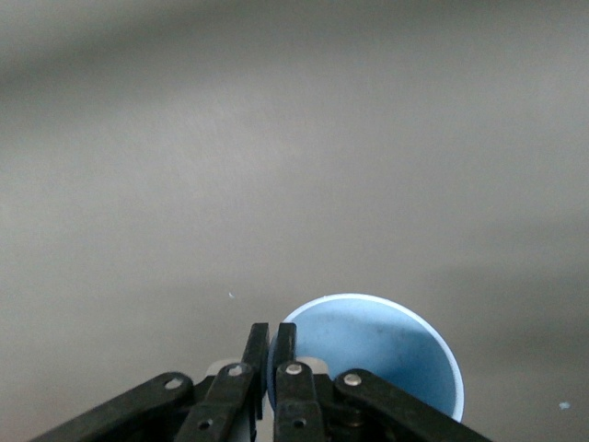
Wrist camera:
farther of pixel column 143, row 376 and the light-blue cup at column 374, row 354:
pixel column 143, row 376
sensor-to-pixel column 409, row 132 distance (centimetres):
39.8
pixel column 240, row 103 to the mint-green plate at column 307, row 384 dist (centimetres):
Can't see any mint-green plate
